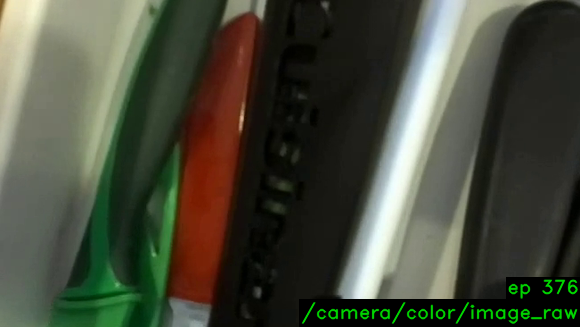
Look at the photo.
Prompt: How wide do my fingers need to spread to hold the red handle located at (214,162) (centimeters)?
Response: 1.7 centimetres

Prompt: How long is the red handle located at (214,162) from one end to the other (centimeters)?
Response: 8.3 centimetres

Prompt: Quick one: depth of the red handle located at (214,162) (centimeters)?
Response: 19.5 centimetres

